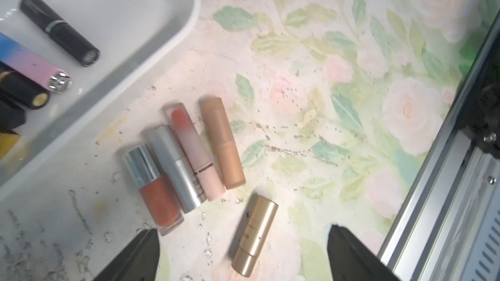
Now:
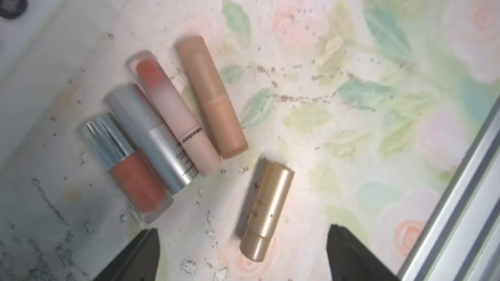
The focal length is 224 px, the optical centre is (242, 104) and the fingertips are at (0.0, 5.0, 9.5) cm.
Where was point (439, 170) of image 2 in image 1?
[383, 217]
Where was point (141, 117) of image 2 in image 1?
[171, 150]
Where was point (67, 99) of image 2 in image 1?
[112, 129]
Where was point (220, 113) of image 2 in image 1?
[228, 154]
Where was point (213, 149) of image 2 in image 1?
[219, 181]
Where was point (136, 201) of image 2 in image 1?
[155, 216]
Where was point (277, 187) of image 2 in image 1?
[265, 215]
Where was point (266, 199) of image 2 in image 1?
[257, 224]
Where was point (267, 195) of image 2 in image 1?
[257, 221]
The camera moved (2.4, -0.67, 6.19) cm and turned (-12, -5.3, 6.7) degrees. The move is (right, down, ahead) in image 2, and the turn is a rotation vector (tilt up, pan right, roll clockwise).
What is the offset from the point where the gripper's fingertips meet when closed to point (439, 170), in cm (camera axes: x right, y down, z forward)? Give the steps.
Same point in image 1: (383, 217)
Lens distortion: small
Corrected for the turn = (383, 217) rotated by (12, 5.3, -6.7) degrees = (412, 151)
Shift in x = 412 − 439 = -27 px
Pixels from centre = 412 − 242 = 170 px
Depth = (focal length × move right − pixels from centre × move ahead) ÷ shift = (224 × 2.4 − 170 × 6.19) ÷ (-27) = (537.6 − 1052.3) ÷ (-27) = -514.7 ÷ (-27) = 19.1 cm
Right of the camera ≈ 16.9 cm
Down from the camera ≈ 5.2 cm
From the fingertips = (right, down, depth) − fingertips = (16.9, 5.2, 19.1) − (0.0, 5.0, 9.5) = (16.9, 0.2, 9.6) cm
Between the fingers? no
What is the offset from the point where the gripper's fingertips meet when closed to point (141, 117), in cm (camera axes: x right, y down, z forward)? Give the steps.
Same point in image 1: (171, 150)
Lens distortion: small
Corrected for the turn = (171, 150) rotated by (12, 5.3, -6.7) degrees = (197, 108)
Shift in x = 197 − 141 = 56 px
Pixels from centre = 197 − 242 = -45 px
Depth = (focal length × move right − pixels from centre × move ahead) ÷ shift = (224 × 2.4 − (-45) × 6.19) ÷ 56 = (537.6 − (-278.55)) ÷ 56 = 816.15 ÷ 56 = 14.6 cm
Right of the camera = (x − centre x) × depth ÷ focal length = (141 − 242) × 14.6 ÷ 224 = -6.6 cm
Down from the camera = (y − centre y) × depth ÷ focal length = (117 − 104) × 14.6 ÷ 224 = 0.8 cm
From the fingertips = (right, down, depth) − fingertips = (-6.6, 0.8, 14.6) − (0.0, 5.0, 9.5) = (-6.6, -4.2, 5.1) cm
Between the fingers? no
